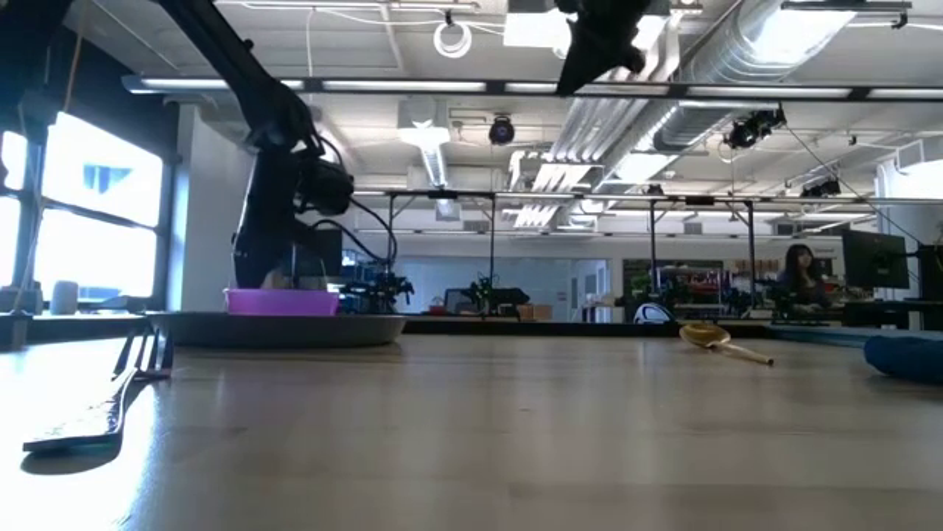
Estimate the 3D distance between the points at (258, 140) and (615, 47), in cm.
44.4
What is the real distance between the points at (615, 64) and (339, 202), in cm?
40.9
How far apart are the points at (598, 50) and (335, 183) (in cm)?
38.7
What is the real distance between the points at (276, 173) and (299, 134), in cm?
6.0
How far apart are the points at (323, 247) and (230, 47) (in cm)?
26.2
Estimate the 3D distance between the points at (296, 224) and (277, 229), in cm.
2.5
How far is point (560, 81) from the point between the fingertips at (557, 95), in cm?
1.5
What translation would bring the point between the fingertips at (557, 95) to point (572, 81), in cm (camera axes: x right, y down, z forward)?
1.3, -0.8, -1.9
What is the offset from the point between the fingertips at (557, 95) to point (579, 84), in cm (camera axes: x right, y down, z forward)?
2.3, -0.8, -1.1
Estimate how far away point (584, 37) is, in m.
0.525
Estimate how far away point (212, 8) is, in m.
0.560
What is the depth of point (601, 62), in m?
0.537
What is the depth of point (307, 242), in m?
0.639
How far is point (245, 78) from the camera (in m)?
0.590
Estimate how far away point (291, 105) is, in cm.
62.5
